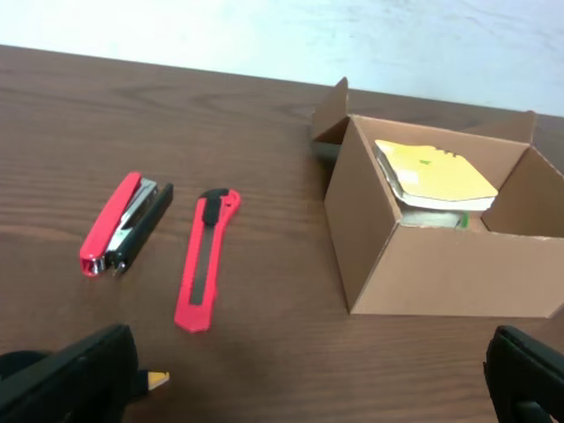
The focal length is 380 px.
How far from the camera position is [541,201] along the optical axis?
334mm

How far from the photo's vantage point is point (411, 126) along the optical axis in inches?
13.28

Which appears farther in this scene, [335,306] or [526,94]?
[526,94]

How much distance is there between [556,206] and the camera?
1.037 feet

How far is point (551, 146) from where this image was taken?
62.5cm

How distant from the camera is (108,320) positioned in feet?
0.827

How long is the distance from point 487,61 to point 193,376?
68.1cm

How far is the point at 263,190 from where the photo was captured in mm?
383

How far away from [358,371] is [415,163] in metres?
0.163

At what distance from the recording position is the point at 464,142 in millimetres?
349

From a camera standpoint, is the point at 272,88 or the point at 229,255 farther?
the point at 272,88

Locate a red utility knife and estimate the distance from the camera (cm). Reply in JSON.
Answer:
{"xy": [203, 259], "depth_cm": 30.0}

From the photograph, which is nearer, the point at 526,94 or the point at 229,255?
the point at 229,255

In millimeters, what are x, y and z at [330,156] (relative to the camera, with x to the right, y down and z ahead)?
(60, -66, 457)

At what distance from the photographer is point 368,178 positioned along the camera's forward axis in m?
0.274

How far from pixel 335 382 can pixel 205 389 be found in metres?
0.082

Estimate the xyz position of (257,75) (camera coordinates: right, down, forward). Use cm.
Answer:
(-3.6, -21.0, 59.4)

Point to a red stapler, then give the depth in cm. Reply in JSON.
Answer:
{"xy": [125, 223], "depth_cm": 29.2}

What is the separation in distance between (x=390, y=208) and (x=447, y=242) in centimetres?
4.5
